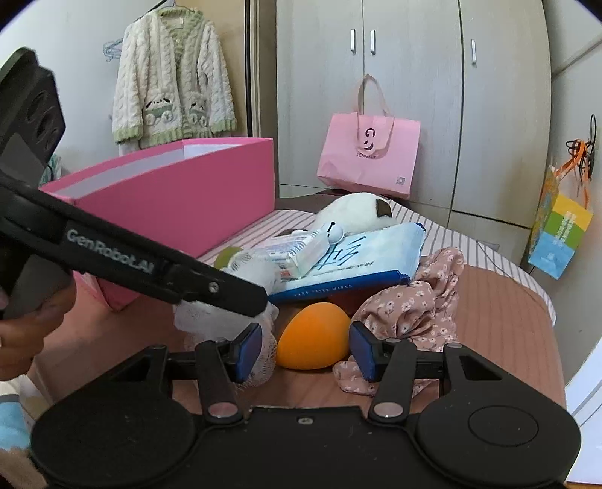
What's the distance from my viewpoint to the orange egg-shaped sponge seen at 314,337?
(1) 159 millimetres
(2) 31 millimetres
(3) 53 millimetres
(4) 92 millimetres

(1) 159 millimetres

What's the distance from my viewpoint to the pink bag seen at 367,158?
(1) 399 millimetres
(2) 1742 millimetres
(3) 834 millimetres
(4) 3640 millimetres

(3) 834 millimetres

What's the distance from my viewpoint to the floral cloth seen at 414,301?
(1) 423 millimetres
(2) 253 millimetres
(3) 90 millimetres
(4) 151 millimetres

(4) 151 millimetres

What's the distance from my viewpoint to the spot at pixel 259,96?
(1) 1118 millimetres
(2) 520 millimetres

(1) 1118 millimetres

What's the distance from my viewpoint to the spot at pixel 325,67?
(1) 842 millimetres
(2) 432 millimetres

(1) 842 millimetres

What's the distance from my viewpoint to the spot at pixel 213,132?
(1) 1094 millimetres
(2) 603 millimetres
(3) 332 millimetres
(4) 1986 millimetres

(1) 1094 millimetres

